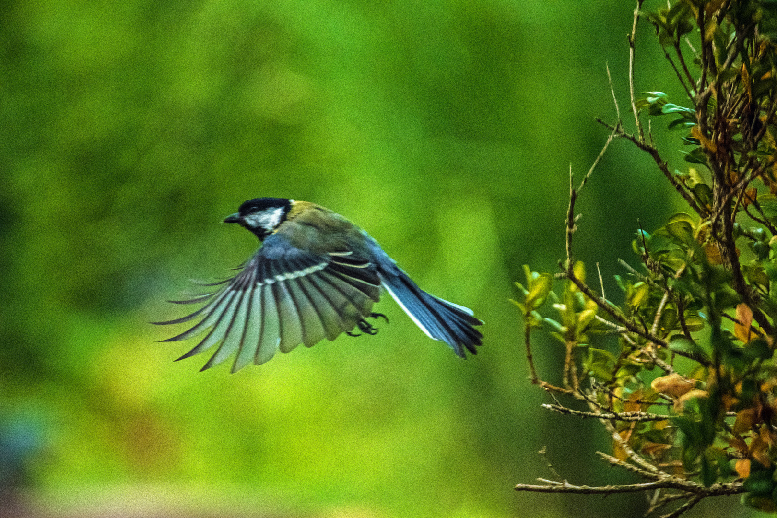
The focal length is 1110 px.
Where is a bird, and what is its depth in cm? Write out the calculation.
Position in the image: (309, 288)
Opposite edges: (174, 302), (482, 323)
Apparent size = √((482 − 174)² + (323 − 302)²) = 309 px
Physical size ≈ 14.5 cm
Distance from the camera = focal length × physical size ÷ apparent size = 1110 × 14.5 ÷ 309 = 52.1 cm
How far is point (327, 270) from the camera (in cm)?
52.5
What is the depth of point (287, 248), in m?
0.537
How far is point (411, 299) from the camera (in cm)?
54.8
